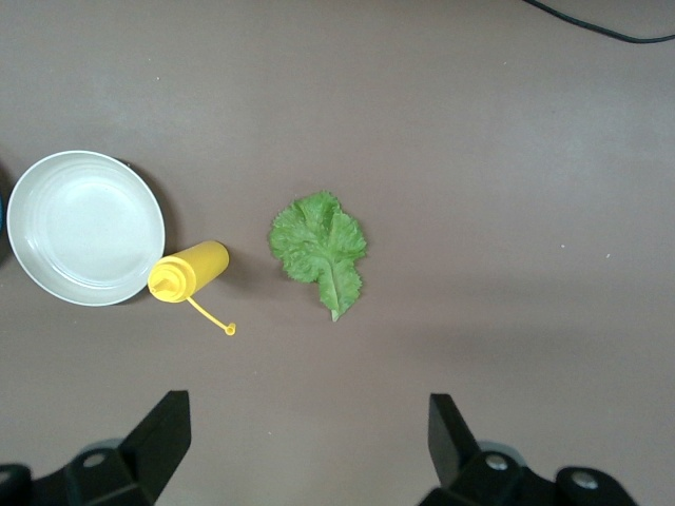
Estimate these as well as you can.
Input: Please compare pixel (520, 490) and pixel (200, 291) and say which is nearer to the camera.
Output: pixel (520, 490)
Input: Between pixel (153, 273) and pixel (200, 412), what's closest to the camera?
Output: pixel (153, 273)
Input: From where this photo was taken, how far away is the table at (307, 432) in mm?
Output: ~594mm
